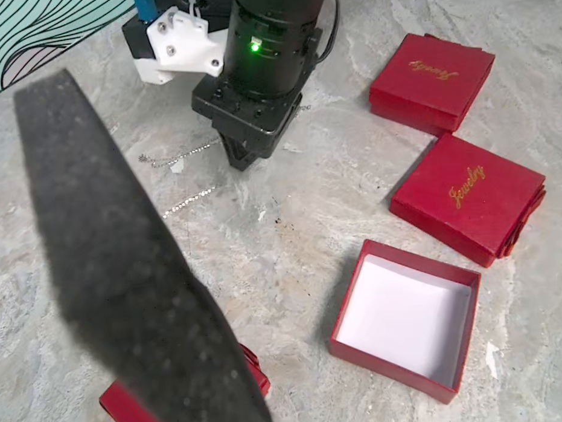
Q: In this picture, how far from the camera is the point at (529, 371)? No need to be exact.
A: 11 in
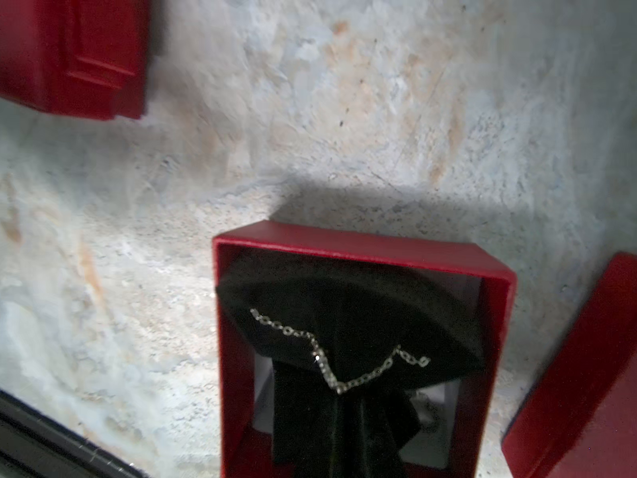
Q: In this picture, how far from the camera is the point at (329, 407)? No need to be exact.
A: 3 in
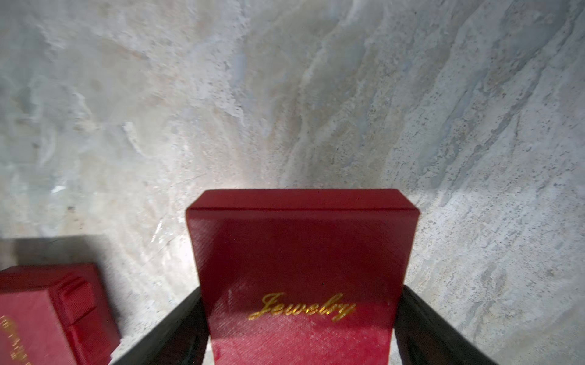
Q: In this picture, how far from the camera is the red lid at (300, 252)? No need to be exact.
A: 3 in
